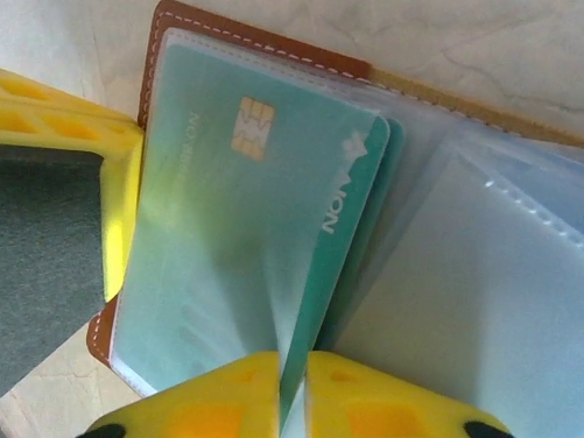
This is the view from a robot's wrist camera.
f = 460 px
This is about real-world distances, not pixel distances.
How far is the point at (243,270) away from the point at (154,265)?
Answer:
The point at (243,270) and the point at (154,265) sit about 24 millimetres from each other.
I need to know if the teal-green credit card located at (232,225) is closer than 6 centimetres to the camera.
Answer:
no
